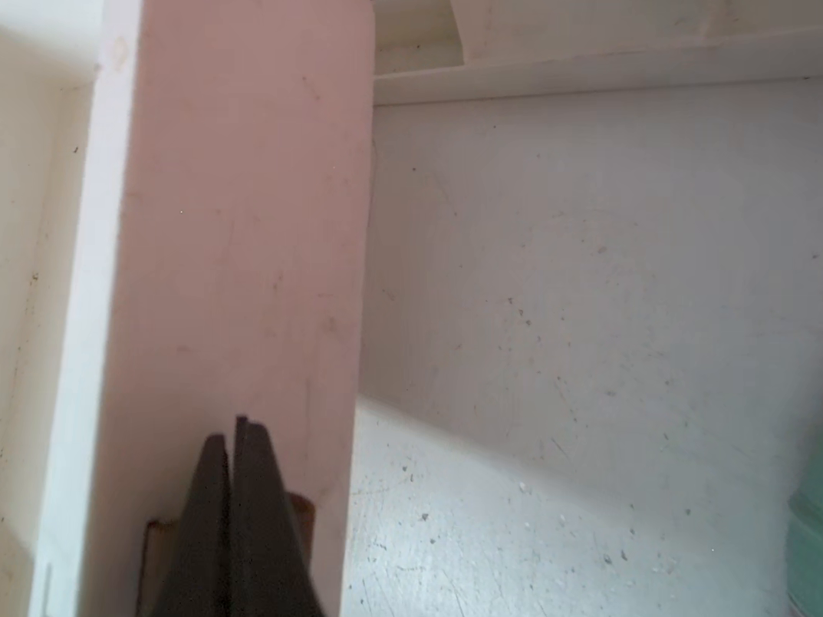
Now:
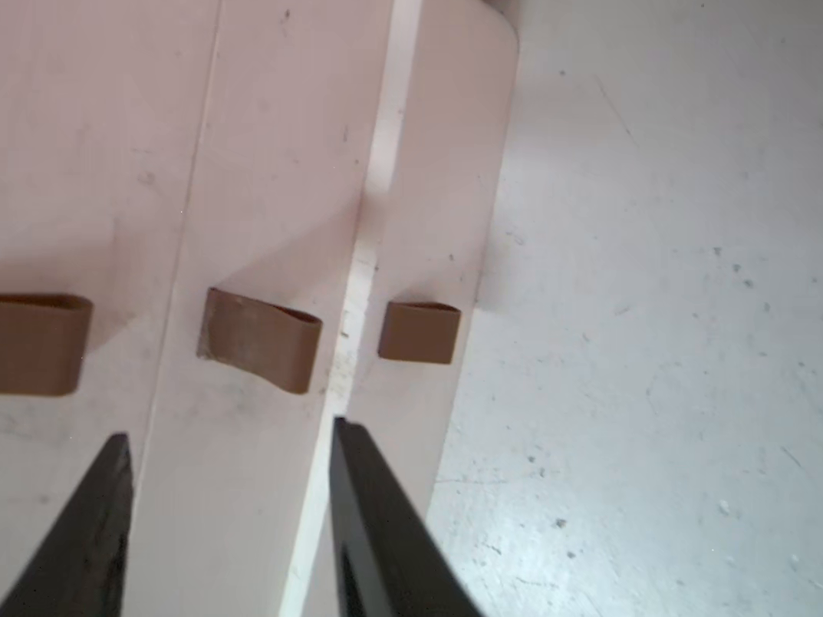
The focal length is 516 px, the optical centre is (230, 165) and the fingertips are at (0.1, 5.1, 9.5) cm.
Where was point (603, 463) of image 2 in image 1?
[450, 465]
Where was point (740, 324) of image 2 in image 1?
[525, 352]
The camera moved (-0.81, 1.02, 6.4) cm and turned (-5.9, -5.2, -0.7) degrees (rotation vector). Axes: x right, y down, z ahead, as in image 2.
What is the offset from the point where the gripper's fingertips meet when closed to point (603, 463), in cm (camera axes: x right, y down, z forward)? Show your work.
In image 1: (450, 465)
Lens distortion: small
Corrected for the turn = (450, 465) rotated by (5.9, 5.2, 0.7) degrees = (491, 411)
Parallax in x = 491 - 603 = -112 px
Pixels from centre = 491 - 230 = 261 px
Depth = (focal length * move right - pixels from centre * move ahead) / parallax = (516 * (-0.81) - 261 * 6.4) / (-112) = (-417.96 - 1670.4) / (-112) = -2088.36 / (-112) = 18.6 cm
Right of the camera ~ 13.5 cm
Down from the camera ~ 10.0 cm
From the fingertips = (right, down, depth) - fingertips = (13.5, 10.0, 18.6) - (0.1, 5.1, 9.5) = (13.4, 4.9, 9.1) cm
Between the fingers? no
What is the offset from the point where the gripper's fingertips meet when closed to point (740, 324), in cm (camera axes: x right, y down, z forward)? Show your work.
In image 1: (525, 352)
Lens distortion: small
Corrected for the turn = (525, 352) rotated by (5.9, 5.2, 0.7) degrees = (577, 307)
Parallax in x = 577 - 740 = -163 px
Pixels from centre = 577 - 230 = 347 px
Depth = (focal length * move right - pixels from centre * move ahead) / parallax = (516 * (-0.81) - 347 * 6.4) / (-163) = (-417.96 - 2220.8) / (-163) = -2638.76 / (-163) = 16.2 cm
Right of the camera ~ 16.1 cm
Down from the camera ~ 4.7 cm
From the fingertips = (right, down, depth) - fingertips = (16.1, 4.7, 16.2) - (0.1, 5.1, 9.5) = (16.0, -0.4, 6.7) cm
Between the fingers? no
